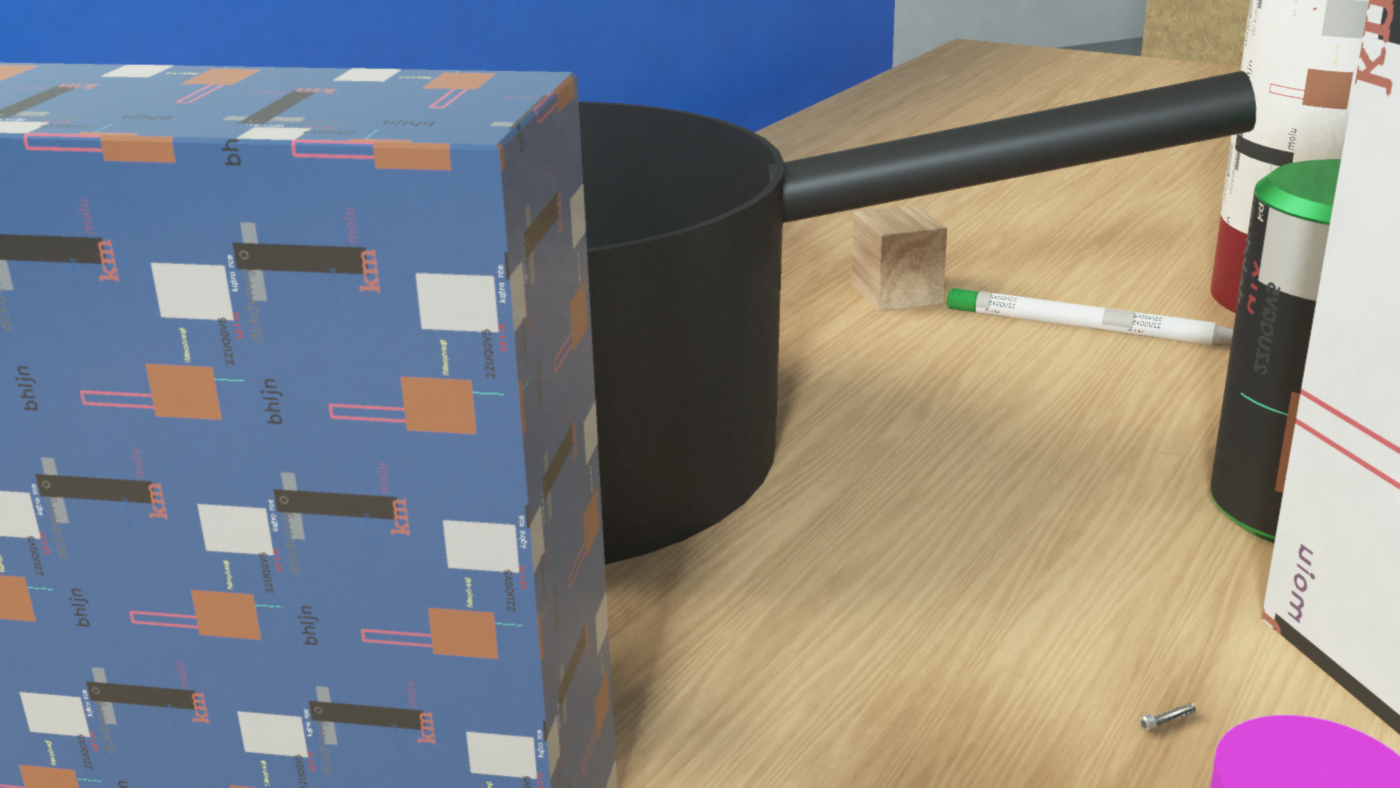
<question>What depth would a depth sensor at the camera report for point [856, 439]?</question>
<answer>22.8 inches</answer>
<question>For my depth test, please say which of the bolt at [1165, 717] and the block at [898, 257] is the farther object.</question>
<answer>the block</answer>
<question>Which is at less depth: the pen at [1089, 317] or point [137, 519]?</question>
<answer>point [137, 519]</answer>
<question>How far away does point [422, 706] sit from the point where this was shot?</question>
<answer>12.3 inches</answer>
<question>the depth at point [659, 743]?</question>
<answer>16.2 inches</answer>
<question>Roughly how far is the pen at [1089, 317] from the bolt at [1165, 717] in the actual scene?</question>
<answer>11.5 inches</answer>
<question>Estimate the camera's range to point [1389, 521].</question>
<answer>15.7 inches</answer>
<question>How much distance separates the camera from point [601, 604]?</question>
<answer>14.1 inches</answer>
